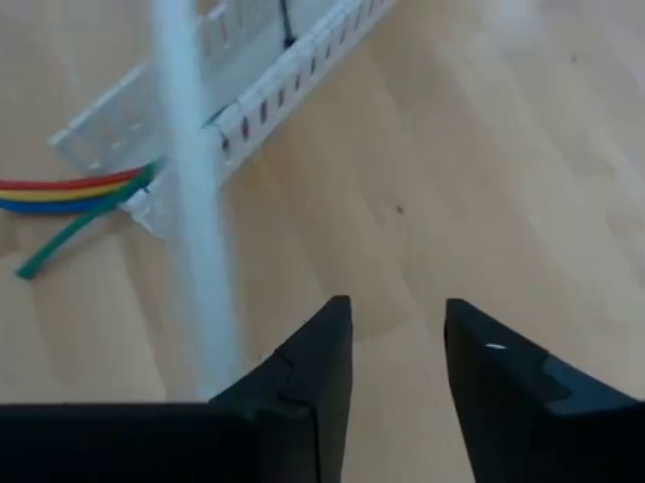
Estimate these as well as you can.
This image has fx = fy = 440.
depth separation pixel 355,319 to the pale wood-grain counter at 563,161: 4.0 centimeters
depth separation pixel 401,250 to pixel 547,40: 5.6 centimeters
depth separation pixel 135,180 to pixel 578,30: 6.8 centimeters
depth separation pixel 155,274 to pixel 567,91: 5.8 centimeters
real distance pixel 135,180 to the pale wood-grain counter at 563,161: 25.3 centimeters
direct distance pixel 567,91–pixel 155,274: 28.2 centimeters
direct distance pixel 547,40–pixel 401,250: 19.4 centimeters
